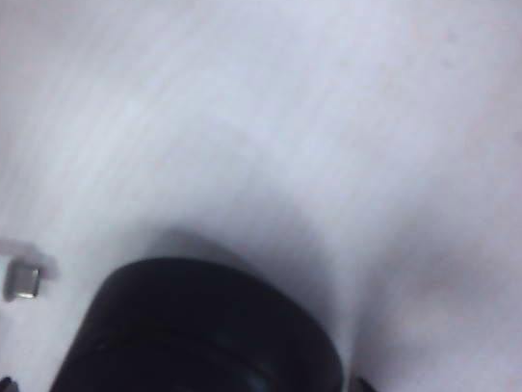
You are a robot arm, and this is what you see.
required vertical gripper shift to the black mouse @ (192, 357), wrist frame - Up: 1.8 centimetres.
